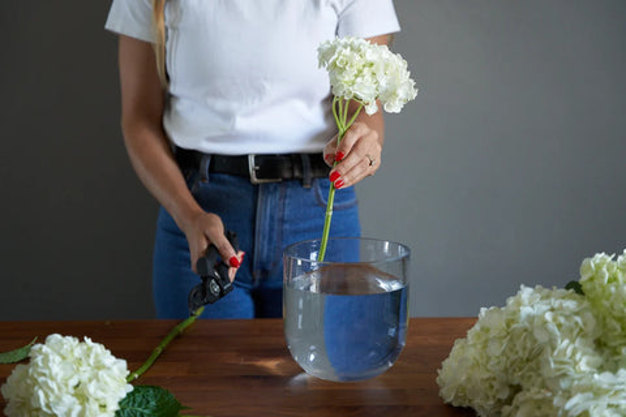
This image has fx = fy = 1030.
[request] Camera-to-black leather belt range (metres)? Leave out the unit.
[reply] 1.88
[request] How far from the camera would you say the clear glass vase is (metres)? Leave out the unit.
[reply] 1.37
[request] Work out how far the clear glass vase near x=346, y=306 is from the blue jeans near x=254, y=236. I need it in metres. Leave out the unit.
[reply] 0.54
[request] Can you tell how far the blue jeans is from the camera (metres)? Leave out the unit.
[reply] 1.89
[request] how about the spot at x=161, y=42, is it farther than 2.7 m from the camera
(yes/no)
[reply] No
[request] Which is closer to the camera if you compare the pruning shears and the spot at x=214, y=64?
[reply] pruning shears
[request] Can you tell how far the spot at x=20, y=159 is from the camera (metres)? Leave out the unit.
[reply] 2.56
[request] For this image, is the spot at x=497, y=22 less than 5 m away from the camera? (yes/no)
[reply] Yes
